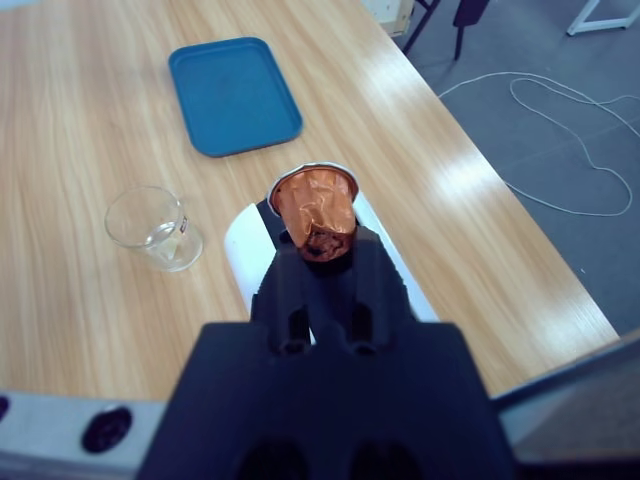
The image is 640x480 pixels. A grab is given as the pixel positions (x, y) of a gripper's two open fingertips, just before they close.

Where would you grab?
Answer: [[116, 253], [188, 202]]

